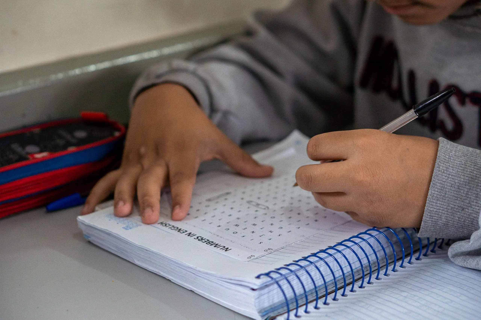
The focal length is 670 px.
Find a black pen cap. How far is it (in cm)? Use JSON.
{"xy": [433, 101], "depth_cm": 46.4}
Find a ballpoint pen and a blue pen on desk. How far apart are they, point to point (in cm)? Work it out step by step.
Ballpoint pen: pixel (413, 112), depth ≈ 46.9 cm
Blue pen on desk: pixel (66, 202), depth ≈ 54.8 cm
Difference across the image ≈ 27.3 cm
Depth difference = 54.8 − 46.9 = 7.9 cm
Straight-line distance = √(difference across the image² + depth difference²) = √(27.3² + 7.9²) = 28.4 cm
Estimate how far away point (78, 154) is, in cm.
55.4
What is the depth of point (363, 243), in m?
0.452
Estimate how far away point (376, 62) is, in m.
0.720
